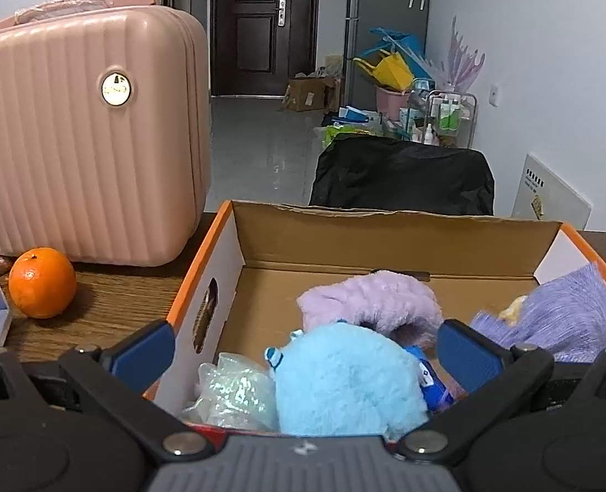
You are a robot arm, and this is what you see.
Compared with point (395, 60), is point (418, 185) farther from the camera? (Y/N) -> N
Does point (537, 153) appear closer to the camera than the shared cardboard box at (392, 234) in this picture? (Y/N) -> N
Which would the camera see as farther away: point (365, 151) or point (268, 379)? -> It's point (365, 151).
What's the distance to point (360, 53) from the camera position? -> 100.0 in.
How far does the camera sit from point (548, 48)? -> Somewhere near 42.8 in.
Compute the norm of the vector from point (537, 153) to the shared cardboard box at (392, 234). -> About 46.3 in apart.
